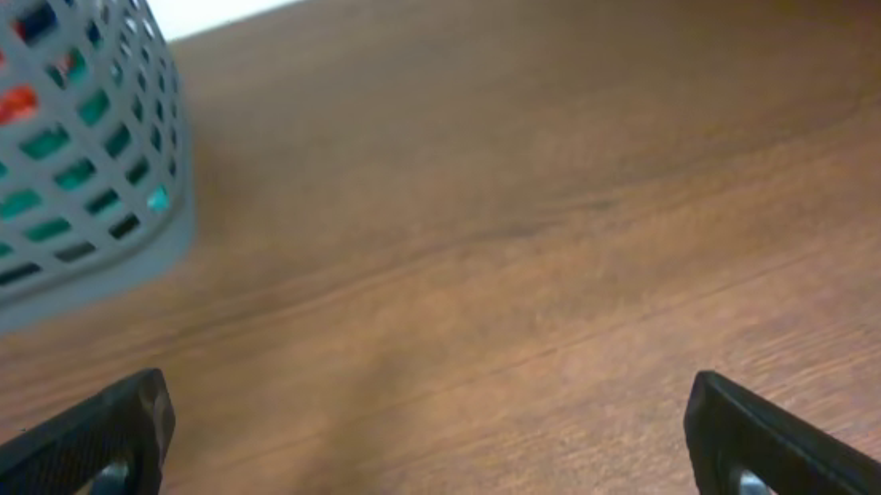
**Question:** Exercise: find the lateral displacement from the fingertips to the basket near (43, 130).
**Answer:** left: 7.4 in

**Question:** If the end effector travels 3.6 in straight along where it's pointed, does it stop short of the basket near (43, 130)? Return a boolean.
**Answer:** true

